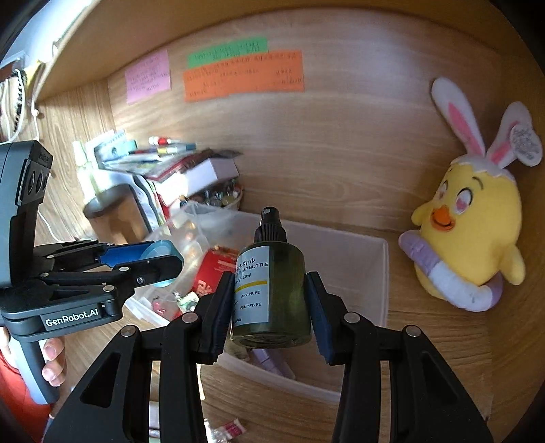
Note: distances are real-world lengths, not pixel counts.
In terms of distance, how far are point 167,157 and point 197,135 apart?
8.9 cm

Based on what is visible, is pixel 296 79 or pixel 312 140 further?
pixel 312 140

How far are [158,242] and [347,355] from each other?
0.17 meters

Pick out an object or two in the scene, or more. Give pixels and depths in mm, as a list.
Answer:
- tape [159, 250]: 165 mm
- dark green pump bottle [272, 290]: 92 mm

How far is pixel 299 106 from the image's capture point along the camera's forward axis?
0.856ft

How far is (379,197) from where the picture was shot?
294mm

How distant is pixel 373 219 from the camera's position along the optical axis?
1.049 feet

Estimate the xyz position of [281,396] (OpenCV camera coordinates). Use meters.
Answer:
(0.012, 0.155, 0.146)

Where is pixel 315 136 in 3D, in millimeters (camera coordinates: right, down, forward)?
(68, -130, 279)

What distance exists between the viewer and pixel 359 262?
22.2 centimetres

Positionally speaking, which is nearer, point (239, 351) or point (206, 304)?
point (206, 304)

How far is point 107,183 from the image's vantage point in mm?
281

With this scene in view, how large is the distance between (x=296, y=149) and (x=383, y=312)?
0.25 meters

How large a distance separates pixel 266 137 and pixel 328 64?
0.484 feet

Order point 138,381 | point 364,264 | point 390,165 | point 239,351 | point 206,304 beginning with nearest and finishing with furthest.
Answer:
point 138,381 → point 206,304 → point 239,351 → point 364,264 → point 390,165

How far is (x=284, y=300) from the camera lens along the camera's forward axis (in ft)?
0.29

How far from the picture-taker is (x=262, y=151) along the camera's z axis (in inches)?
12.69

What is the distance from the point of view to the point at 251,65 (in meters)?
0.24
